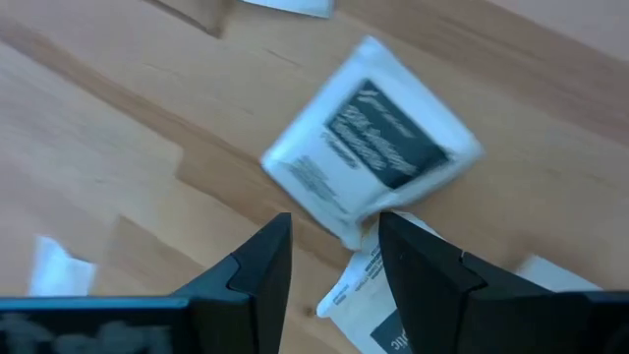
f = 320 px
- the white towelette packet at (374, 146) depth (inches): 4.1
